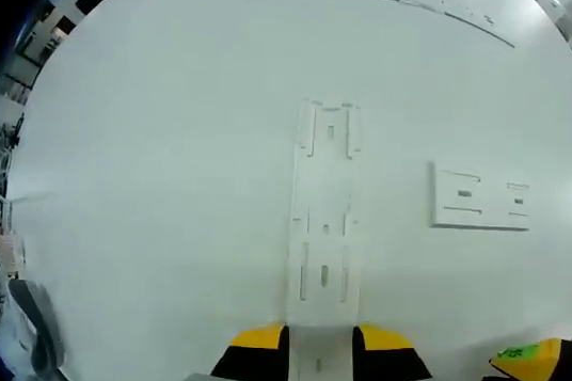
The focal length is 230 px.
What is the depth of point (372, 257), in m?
0.12
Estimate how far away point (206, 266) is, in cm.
12.4
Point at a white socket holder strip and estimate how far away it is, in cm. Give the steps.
Position in the image: (323, 281)
Edge pixels: (291, 213), (357, 214)
Apparent span = √((357 - 291)² + (214 - 213)²) = 66 px
True span ≈ 3.6 cm
Distance = focal length · true span / apparent span = 230 · 3.6 / 66 = 12.5 cm
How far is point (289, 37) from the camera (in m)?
0.13
